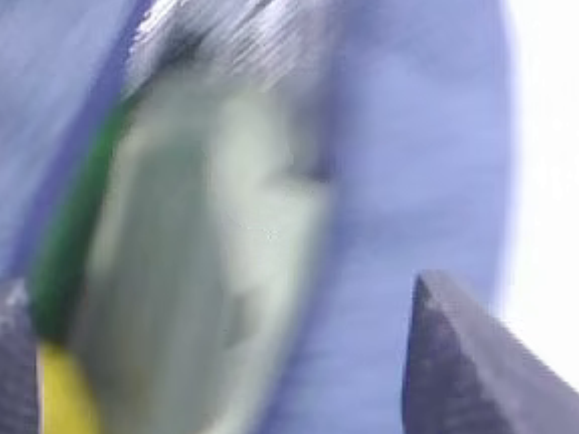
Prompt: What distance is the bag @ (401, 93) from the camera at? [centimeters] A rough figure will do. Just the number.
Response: 15

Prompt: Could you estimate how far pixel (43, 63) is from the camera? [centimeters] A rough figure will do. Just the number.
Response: 15

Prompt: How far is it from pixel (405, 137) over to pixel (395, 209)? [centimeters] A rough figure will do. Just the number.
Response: 1

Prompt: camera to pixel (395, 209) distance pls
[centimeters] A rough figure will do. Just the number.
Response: 15

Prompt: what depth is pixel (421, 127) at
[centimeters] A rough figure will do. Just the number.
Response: 15

